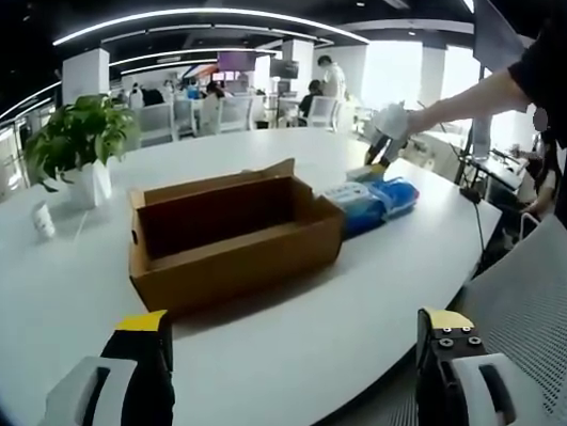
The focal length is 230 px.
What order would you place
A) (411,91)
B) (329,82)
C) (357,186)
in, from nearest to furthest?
1. (357,186)
2. (329,82)
3. (411,91)

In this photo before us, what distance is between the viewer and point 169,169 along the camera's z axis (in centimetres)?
68.9

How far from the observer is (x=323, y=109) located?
2.957 metres

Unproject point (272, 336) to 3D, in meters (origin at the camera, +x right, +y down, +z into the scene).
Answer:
(-0.014, 0.147, 0.241)

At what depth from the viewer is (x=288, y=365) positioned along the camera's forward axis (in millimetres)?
209

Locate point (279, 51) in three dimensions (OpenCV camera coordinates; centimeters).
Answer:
(-18.0, -501.3, 574.8)

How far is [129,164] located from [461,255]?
43.35 inches

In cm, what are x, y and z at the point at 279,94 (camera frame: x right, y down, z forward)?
(-9.1, -213.8, 369.4)

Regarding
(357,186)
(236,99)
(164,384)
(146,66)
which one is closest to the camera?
(164,384)

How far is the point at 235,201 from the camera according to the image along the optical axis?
386 mm

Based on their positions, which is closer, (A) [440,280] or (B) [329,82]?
(A) [440,280]

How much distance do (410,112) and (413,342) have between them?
0.448 metres

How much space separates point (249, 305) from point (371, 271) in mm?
197

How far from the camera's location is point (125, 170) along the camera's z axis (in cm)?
69.7

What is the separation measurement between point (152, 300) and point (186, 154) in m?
0.733

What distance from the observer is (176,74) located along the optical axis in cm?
530.6

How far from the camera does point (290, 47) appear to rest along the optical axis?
5249 mm

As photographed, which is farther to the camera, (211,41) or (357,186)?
(211,41)

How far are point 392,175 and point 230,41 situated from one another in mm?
6843

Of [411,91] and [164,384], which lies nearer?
[164,384]

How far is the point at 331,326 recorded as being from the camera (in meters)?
0.254

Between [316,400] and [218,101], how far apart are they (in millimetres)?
2530

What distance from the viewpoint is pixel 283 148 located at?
0.888 meters
